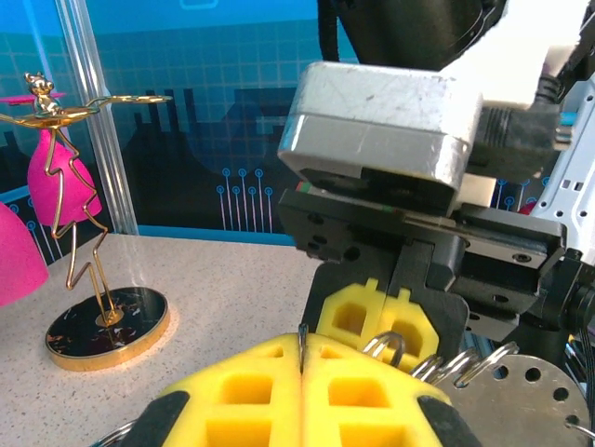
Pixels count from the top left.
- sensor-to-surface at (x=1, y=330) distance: 51.7 cm
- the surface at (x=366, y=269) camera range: 12.8 cm
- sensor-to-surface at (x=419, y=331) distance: 11.6 cm
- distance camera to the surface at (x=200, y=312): 53.7 cm
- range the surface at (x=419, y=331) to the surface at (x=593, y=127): 35.0 cm
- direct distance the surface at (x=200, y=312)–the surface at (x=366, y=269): 45.8 cm
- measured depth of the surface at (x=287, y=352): 8.0 cm
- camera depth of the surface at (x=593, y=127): 33.7 cm
